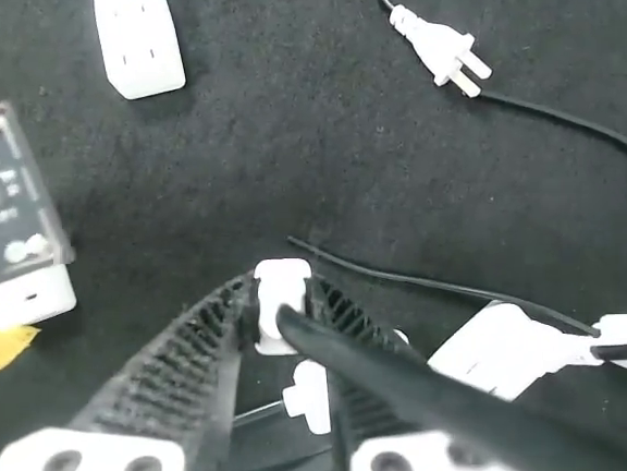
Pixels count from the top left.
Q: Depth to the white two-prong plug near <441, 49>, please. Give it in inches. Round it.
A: 8 inches
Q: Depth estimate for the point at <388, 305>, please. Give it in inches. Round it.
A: 9 inches
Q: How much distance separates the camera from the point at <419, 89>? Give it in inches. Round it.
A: 9 inches
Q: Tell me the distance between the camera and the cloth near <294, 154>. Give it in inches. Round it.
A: 9 inches
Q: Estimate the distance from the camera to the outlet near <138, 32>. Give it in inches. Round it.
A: 8 inches
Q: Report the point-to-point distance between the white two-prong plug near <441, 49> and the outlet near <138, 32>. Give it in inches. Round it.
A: 5 inches
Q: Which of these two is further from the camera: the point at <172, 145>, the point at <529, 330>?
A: the point at <172, 145>
